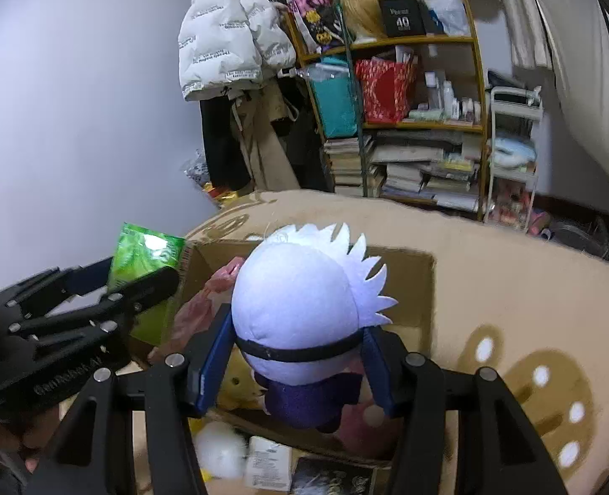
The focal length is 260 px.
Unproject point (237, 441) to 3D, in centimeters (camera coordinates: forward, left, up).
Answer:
(16.0, 5.2, -15.4)

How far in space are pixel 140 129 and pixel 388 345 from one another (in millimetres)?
1296

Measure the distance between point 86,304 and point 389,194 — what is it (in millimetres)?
1492

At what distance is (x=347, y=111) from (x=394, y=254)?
86.3 centimetres

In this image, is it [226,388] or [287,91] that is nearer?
[226,388]

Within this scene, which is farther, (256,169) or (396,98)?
(256,169)

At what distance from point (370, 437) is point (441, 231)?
1.006ft

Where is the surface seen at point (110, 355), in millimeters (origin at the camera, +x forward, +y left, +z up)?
(73, 75, -42)

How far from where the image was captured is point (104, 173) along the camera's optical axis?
87.1 cm

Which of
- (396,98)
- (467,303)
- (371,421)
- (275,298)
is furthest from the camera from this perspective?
(396,98)

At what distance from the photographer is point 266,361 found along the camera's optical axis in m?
0.083

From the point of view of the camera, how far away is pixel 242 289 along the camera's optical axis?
9.0 cm

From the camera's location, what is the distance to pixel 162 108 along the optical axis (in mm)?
978

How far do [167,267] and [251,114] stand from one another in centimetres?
103.0

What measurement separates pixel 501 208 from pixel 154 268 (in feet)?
3.717

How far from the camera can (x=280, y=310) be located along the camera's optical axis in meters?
0.082

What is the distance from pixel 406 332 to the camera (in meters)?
0.237

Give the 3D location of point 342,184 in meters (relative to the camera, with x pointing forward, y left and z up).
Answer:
(1.126, -0.168, 0.277)

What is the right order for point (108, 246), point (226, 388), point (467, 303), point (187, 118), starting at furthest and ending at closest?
point (187, 118)
point (108, 246)
point (467, 303)
point (226, 388)

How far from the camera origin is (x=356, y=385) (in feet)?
0.336

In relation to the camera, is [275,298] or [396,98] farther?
[396,98]

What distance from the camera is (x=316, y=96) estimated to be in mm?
872

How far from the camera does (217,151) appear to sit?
3.356ft
